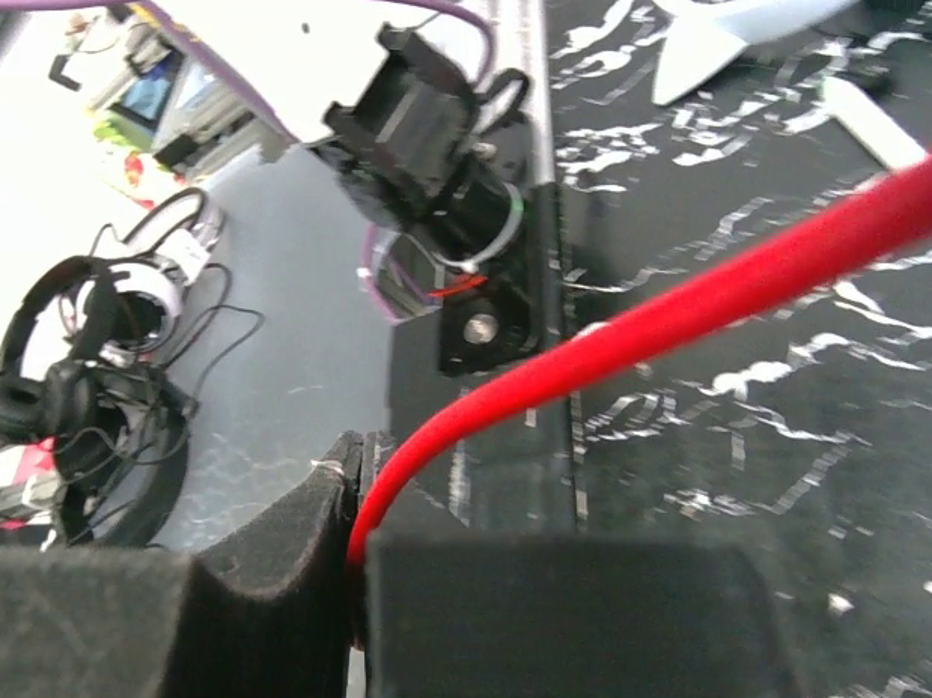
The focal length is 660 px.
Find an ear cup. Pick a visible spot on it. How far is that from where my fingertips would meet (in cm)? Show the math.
Where the fingertips would meet: at (361, 443), depth ≈ 14.9 cm
Ear cup: at (15, 403), depth ≈ 59.4 cm
Forward = object depth - fingertip depth = 59.4 - 14.9 = 44.5 cm
Right of the fingertips ≈ -34.0 cm
Down from the fingertips ≈ 1.7 cm
Straight-line distance = √(forward² + right² + down²) = √(44.5² + (-34.0)² + 1.7²) = 56.0 cm
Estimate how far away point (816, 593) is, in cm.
23.9
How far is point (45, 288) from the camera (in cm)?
65.5
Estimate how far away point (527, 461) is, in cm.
34.6
